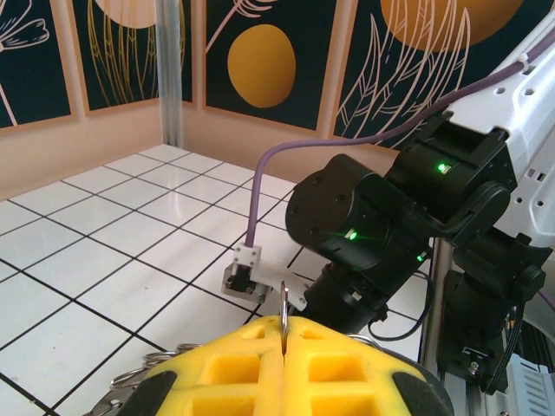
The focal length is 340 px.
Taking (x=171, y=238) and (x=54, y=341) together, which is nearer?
(x=54, y=341)

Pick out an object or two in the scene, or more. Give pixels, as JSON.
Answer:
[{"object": "keyring", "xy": [284, 305]}]

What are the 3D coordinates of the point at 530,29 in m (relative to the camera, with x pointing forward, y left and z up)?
(0.553, -0.413, 0.294)

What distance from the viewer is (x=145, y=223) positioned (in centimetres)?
58.1

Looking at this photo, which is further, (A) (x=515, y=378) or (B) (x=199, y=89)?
(B) (x=199, y=89)

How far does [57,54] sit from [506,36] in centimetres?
79.9

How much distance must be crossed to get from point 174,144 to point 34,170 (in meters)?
0.375

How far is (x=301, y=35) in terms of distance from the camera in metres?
0.717

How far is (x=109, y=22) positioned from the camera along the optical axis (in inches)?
28.08

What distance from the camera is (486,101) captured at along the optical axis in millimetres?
254

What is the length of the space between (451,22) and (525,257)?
45.3cm

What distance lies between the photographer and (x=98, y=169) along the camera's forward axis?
741mm

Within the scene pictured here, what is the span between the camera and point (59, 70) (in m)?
0.649

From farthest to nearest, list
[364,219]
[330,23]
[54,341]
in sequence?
[330,23], [54,341], [364,219]

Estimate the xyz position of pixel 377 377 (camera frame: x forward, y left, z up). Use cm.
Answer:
(6.2, -1.9, -3.1)

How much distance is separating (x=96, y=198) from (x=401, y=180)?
1.874 feet

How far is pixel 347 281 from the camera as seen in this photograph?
10.33 inches

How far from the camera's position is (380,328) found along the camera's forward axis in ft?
1.420
